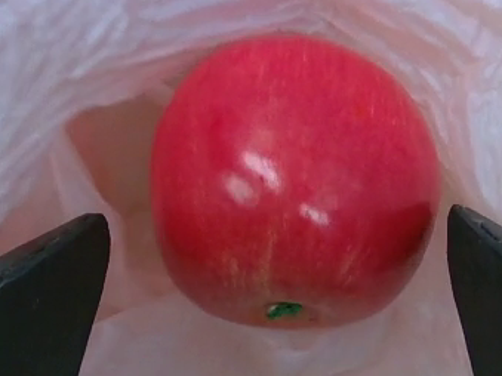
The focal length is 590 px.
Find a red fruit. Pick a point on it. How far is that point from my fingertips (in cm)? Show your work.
Where the fingertips would meet: at (275, 225), depth: about 14.9 cm
Red fruit: at (298, 173), depth: about 12.7 cm
Forward = object depth - fingertip depth = 12.7 - 14.9 = -2.2 cm
Right of the fingertips: about 0.6 cm
Down from the fingertips: about -1.4 cm
Distance = sqrt(forward^2 + right^2 + down^2) = sqrt((-2.2)^2 + 0.6^2 + (-1.4)^2) = 2.7 cm
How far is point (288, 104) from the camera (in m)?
0.13
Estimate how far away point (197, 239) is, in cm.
13.4
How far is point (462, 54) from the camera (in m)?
0.15
